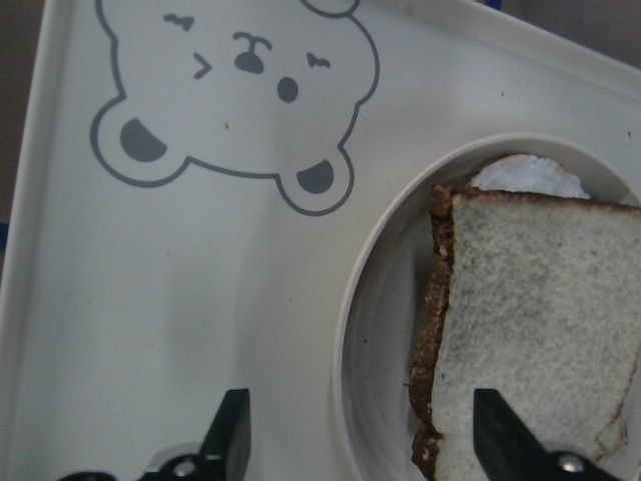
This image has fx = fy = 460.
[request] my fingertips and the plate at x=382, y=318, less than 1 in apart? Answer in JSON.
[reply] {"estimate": false}
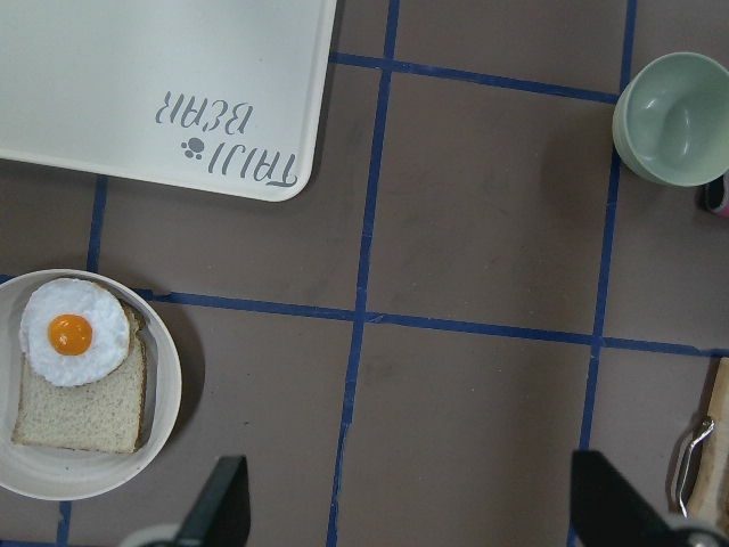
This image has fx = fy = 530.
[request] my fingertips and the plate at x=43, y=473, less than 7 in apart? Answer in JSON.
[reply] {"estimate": false}
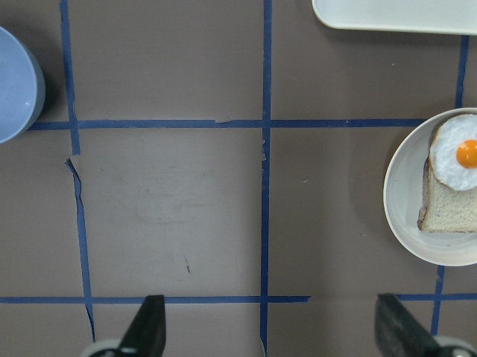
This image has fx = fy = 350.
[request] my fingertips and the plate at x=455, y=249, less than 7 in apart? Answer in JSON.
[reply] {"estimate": false}
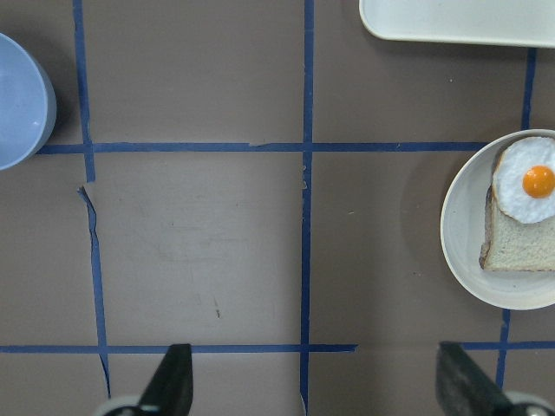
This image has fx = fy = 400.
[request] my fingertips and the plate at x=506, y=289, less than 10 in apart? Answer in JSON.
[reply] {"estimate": false}
